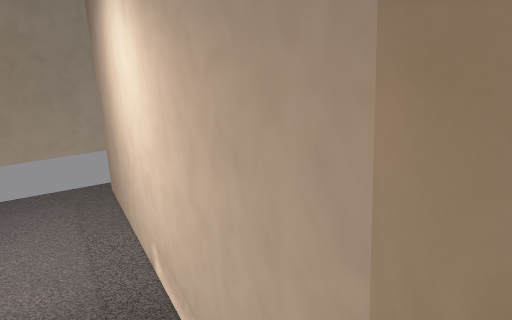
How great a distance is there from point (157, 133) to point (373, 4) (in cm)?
276.7

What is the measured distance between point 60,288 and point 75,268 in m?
0.386

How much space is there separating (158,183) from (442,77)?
10.965ft

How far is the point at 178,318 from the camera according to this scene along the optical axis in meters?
4.130

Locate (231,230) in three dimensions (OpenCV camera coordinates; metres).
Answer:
(-0.129, 0.372, 2.492)

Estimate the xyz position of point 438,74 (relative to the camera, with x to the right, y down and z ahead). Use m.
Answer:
(0.362, -0.170, 0.937)

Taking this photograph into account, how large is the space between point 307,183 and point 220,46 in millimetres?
885

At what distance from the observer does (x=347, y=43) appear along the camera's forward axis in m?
1.319

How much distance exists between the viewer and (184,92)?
2861 millimetres

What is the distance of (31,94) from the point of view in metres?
8.889

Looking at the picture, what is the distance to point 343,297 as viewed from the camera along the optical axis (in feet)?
5.139

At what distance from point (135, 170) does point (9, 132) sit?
5163mm

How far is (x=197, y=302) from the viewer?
3.456 meters

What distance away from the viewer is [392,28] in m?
1.034

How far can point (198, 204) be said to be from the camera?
2.992 metres

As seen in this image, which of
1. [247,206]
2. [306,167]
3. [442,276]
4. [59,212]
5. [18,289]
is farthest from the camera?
[59,212]

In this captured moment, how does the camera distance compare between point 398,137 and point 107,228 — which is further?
point 107,228

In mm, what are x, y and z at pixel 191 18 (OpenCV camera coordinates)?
(-343, -753, 2511)

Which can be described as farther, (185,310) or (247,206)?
(185,310)

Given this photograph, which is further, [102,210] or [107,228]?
[102,210]

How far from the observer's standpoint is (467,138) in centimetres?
89.9

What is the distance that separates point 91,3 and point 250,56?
15.824ft

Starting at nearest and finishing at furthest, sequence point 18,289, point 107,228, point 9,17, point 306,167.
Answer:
1. point 306,167
2. point 18,289
3. point 107,228
4. point 9,17
